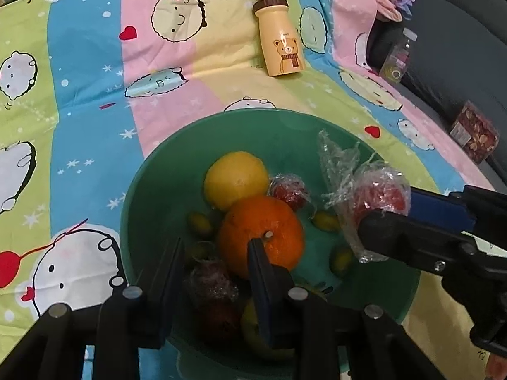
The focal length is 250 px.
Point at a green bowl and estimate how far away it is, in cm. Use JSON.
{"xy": [153, 201], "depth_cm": 18.2}
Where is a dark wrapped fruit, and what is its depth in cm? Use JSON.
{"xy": [213, 290], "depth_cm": 16.9}
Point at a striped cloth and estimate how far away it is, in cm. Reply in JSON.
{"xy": [12, 85], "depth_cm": 27.7}
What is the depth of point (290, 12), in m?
0.401
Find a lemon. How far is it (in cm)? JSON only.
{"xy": [235, 180], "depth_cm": 20.6}
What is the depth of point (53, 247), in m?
0.199
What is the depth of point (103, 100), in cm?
36.3
